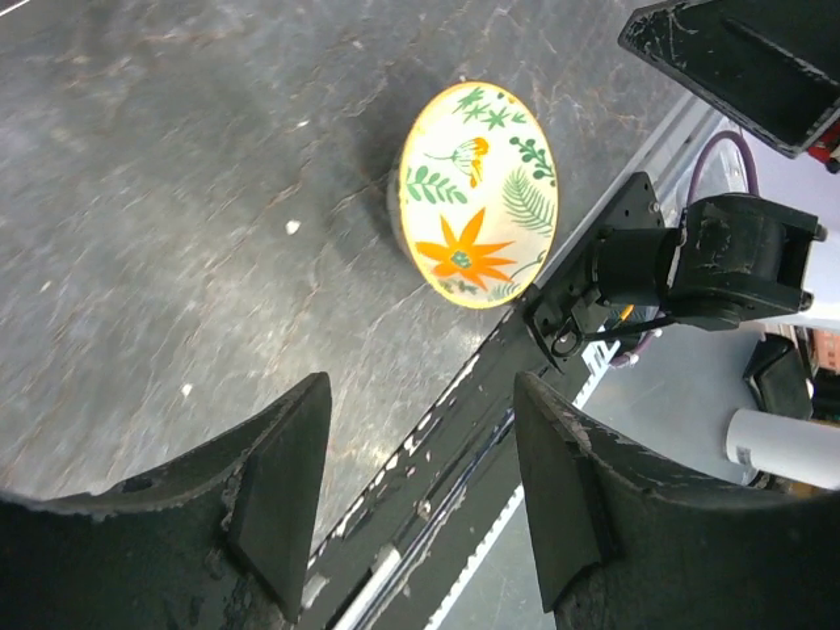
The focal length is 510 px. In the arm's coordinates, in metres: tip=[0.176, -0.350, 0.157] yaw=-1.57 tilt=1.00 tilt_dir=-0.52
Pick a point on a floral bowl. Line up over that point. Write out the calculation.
Floral bowl: pixel (474, 187)
Spot straight below the gripper: (249, 338)
Offset right in the image ≈ 0.143 m
Offset up in the image ≈ 0.090 m
Image right, in the arm's axes = (cos(yaw), sin(yaw)) = (cos(-1.57), sin(-1.57)) = (0.001, -1.000)
Image up, in the arm's axes = (-sin(yaw), cos(yaw)) = (1.000, 0.001)
Move = offset right × image right + offset up × image up = 0.143 × (0.001, -1.000) + 0.090 × (1.000, 0.001) = (0.090, -0.143) m
Goal = tip + move = (0.176, -0.350) + (0.090, -0.143) = (0.266, -0.493) m
Length of the move = √(0.090² + (-0.143)²) = 0.169 m
Lined up before moving (within 0.02 m)? 0.169 ≥ 0.02, so no
